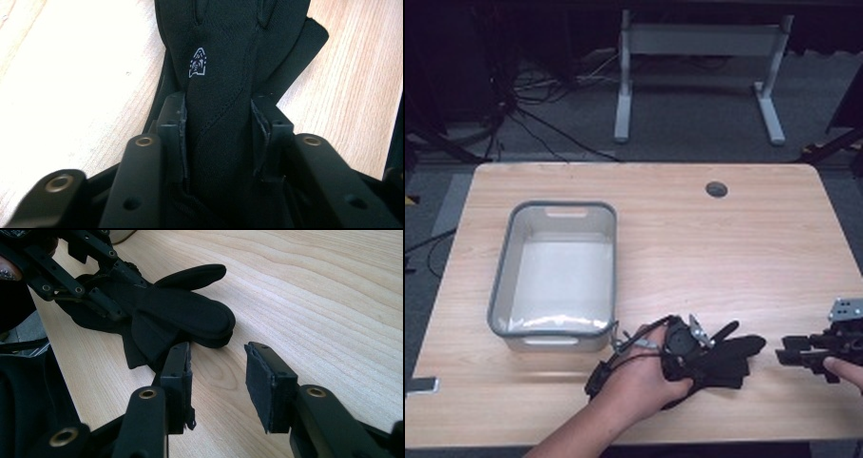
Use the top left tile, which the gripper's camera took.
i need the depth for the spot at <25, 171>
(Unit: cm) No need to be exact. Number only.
10
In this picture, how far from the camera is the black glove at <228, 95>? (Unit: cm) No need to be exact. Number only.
9
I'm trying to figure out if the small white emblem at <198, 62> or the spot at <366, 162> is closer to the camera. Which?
small white emblem at <198, 62>
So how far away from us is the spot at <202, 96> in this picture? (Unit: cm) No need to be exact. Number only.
9
